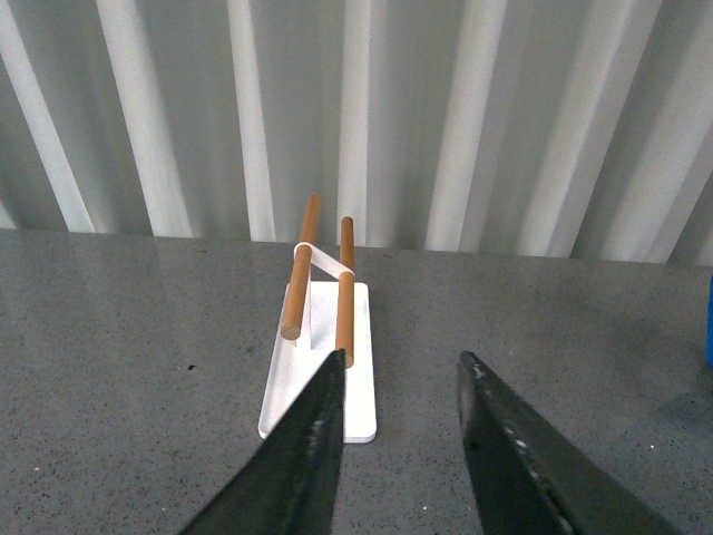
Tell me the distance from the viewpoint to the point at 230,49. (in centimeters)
It's roughly 57.2 centimeters from the lens.
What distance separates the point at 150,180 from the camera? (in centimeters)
66.1 centimeters from the camera.
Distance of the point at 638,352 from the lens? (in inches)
About 20.6 inches from the camera.
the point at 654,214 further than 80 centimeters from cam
no
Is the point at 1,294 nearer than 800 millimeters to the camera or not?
yes
